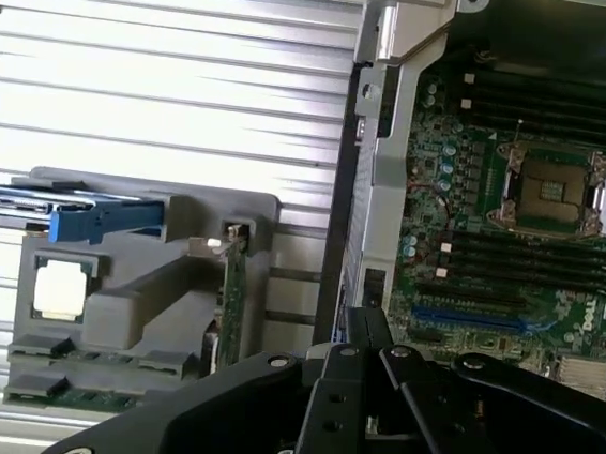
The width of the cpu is 4 cm.
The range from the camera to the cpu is 35 cm.
